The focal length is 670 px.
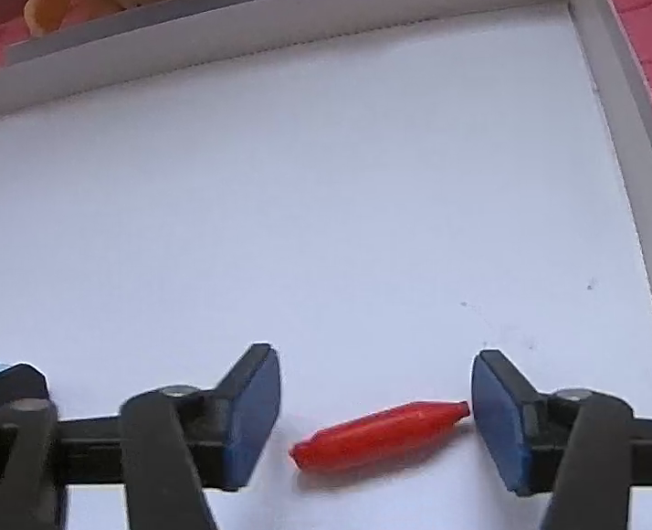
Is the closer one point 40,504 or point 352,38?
point 40,504

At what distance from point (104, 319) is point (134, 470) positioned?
154 mm

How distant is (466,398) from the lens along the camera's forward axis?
174 mm

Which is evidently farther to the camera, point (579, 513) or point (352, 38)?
point (352, 38)

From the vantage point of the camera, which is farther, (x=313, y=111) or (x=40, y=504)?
(x=313, y=111)

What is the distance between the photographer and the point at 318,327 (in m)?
0.198

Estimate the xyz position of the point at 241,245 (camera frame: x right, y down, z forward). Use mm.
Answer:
(-28, -6, 222)

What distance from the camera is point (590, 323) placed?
0.173m

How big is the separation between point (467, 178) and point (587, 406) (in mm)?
127

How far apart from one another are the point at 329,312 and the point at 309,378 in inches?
0.83

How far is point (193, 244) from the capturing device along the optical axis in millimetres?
228

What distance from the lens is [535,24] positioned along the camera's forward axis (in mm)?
236

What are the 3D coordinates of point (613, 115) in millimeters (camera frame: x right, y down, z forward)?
(90, -46, 197)

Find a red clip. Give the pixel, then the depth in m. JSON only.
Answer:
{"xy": [382, 433], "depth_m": 0.164}

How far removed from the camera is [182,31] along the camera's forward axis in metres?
0.265

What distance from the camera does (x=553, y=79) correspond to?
0.220m

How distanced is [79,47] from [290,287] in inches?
6.14

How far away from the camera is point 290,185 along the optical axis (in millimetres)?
229
